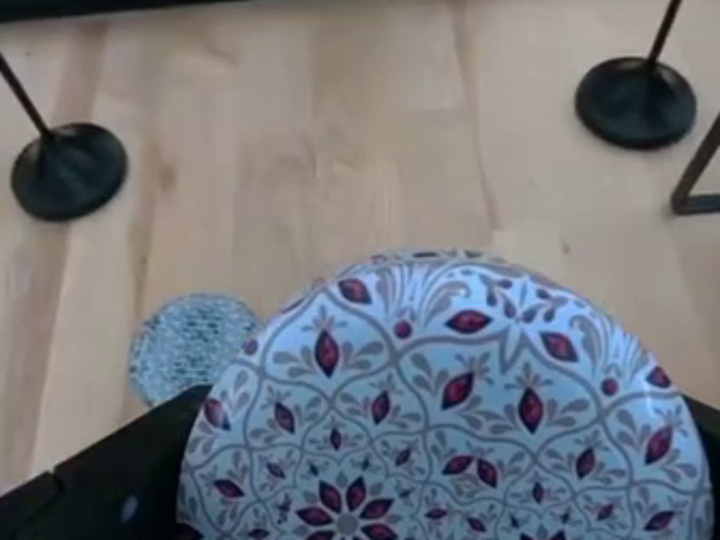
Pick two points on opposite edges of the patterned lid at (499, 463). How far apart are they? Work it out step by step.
Physical size ≈ 5.8 cm
Edge pixels: (185, 463), (706, 463)
Size in pixels = 706 - 185 = 521 px
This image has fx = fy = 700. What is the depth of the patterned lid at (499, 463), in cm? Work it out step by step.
Depth = focal length * physical size / size in pixels = 700 * 5.8 / 521 = 7.8 cm
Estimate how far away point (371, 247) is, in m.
0.375
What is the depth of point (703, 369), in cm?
32.8
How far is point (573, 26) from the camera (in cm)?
45.0
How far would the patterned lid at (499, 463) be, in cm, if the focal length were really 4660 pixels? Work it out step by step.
Depth = focal length * physical size / size in pixels = 4660 * 5.8 / 521 = 51.9 cm
